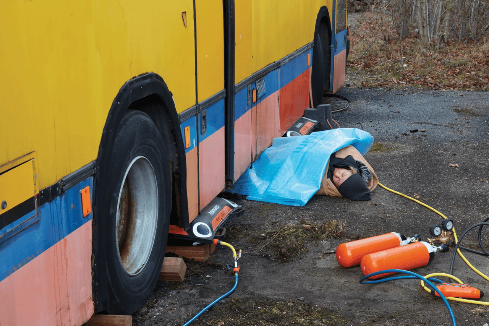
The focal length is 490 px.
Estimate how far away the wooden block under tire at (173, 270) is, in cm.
337.5
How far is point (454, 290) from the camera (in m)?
3.131
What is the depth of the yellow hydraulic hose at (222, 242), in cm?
371.3
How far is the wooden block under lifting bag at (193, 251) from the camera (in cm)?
375.8
